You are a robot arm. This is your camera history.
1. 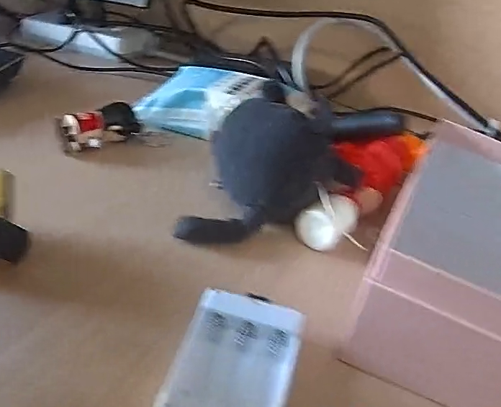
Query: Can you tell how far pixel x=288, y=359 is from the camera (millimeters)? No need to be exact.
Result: 231 millimeters
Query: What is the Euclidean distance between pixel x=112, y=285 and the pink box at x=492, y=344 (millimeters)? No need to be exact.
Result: 190 millimeters
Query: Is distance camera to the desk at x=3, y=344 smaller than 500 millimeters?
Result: Yes
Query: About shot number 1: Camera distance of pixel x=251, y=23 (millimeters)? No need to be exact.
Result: 562 millimeters
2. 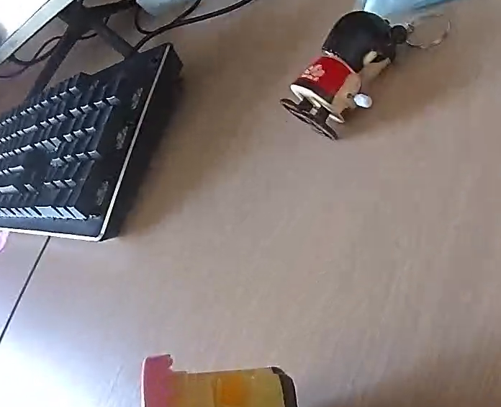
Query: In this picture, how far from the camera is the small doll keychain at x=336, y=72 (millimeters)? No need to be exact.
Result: 232 millimeters
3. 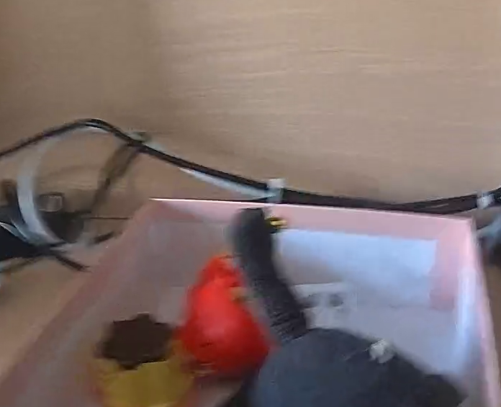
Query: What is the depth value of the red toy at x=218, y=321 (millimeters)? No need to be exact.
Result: 249 millimeters
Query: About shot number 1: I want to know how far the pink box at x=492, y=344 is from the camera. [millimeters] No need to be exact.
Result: 211 millimeters
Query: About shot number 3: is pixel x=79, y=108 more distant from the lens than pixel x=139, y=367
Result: Yes
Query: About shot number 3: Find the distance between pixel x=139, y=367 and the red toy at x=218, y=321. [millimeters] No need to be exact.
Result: 43 millimeters
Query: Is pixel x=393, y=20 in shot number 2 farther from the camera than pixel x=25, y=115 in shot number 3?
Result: No
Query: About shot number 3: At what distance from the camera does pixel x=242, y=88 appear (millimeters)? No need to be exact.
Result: 393 millimeters
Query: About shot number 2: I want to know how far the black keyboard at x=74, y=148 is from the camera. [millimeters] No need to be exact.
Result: 349 millimeters
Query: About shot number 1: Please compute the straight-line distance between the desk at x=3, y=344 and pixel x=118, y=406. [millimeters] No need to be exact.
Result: 67 millimeters
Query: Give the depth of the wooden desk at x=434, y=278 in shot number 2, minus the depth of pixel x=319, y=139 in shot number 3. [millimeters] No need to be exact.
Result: -223 millimeters
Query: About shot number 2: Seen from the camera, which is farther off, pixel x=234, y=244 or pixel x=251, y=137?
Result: Pixel x=251, y=137
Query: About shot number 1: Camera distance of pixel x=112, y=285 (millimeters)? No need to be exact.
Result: 277 millimeters
